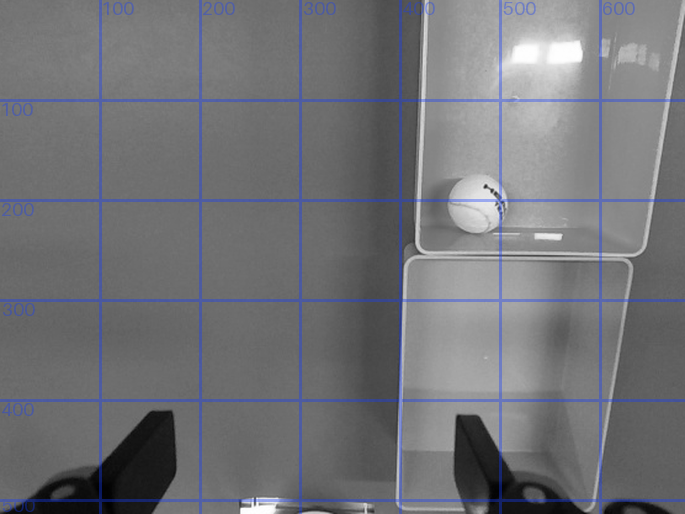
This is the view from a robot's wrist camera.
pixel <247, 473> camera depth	68.3 centimetres
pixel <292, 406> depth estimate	65.3 centimetres
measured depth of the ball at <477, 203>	53.0 centimetres
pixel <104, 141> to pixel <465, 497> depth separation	43.5 centimetres
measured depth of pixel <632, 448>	65.4 centimetres
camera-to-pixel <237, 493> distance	69.2 centimetres
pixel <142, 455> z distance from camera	12.8 centimetres
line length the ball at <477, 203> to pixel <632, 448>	43.0 centimetres
